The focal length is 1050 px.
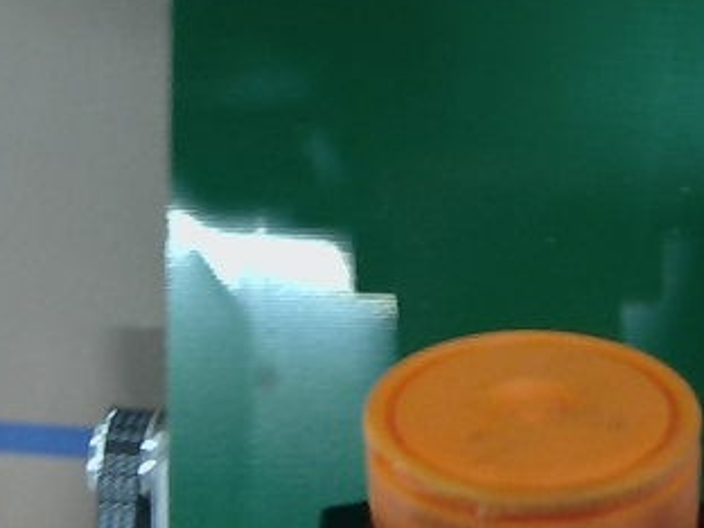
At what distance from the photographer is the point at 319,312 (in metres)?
0.215

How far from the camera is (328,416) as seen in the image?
0.728ft

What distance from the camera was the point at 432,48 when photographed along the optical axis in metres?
0.195

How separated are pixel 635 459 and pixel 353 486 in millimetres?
104

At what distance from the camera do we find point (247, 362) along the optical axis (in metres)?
0.220

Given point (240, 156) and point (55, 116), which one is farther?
point (55, 116)

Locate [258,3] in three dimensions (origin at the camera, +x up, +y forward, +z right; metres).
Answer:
(0.049, 0.196, -0.018)

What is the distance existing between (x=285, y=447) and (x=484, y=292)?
54mm

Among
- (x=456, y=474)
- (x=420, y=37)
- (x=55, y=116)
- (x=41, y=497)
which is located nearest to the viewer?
(x=456, y=474)

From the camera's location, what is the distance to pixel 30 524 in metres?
0.325

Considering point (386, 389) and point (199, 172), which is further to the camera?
point (199, 172)

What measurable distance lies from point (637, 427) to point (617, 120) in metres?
0.077

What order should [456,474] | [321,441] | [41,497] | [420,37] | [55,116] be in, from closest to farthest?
[456,474]
[420,37]
[321,441]
[55,116]
[41,497]

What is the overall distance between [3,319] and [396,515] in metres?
0.197

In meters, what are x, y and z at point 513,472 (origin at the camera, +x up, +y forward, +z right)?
(-0.026, 0.131, 0.020)

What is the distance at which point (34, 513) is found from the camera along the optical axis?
32.3 centimetres

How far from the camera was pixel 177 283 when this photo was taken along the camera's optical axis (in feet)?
0.710

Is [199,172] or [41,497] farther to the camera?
[41,497]

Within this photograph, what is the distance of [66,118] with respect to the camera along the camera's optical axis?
28.4 centimetres

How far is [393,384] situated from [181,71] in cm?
8.4

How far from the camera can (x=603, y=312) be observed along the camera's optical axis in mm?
207

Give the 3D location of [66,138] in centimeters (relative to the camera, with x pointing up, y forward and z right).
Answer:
(3.4, 28.6, -7.6)
